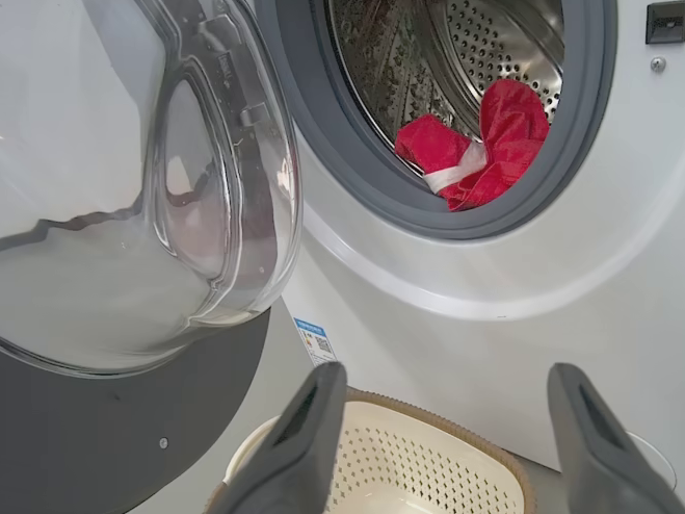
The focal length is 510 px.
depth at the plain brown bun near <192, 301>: not in the image
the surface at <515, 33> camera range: 62.5cm
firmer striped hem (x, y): firmer striped hem not visible
